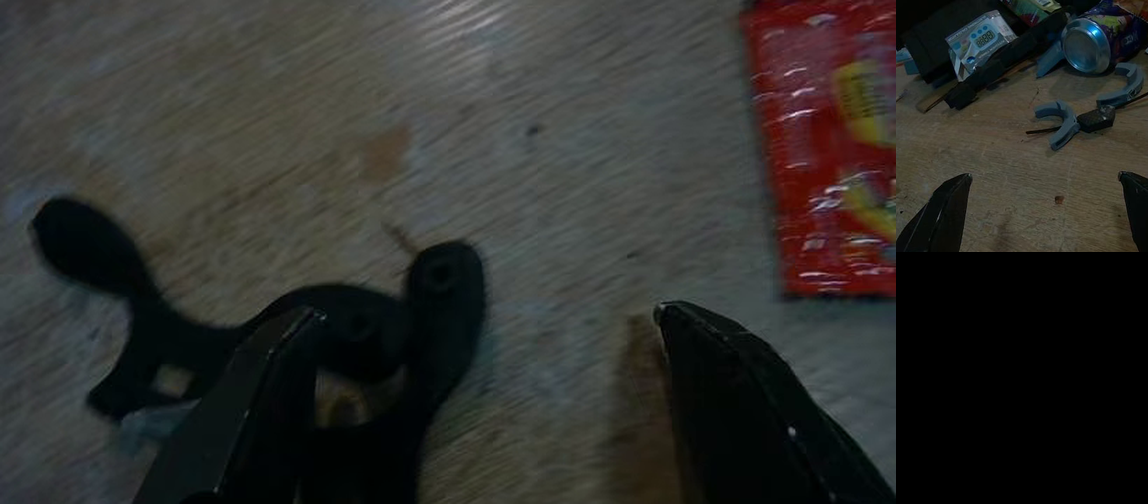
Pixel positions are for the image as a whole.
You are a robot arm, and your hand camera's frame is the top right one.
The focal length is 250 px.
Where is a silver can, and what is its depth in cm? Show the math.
Position in the image: (1092, 43)
Opposite edges: (1085, 18), (1085, 72)
Apparent size = 72 − 18 = 54 px
Real size ≈ 5.2 cm
Depth = focal length × real size ÷ apparent size = 250 × 5.2 ÷ 54 = 24.1 cm
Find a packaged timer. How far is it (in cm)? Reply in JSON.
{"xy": [978, 40], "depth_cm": 36.1}
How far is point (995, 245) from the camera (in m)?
0.158
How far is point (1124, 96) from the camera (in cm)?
21.5
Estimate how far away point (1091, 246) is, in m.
0.135
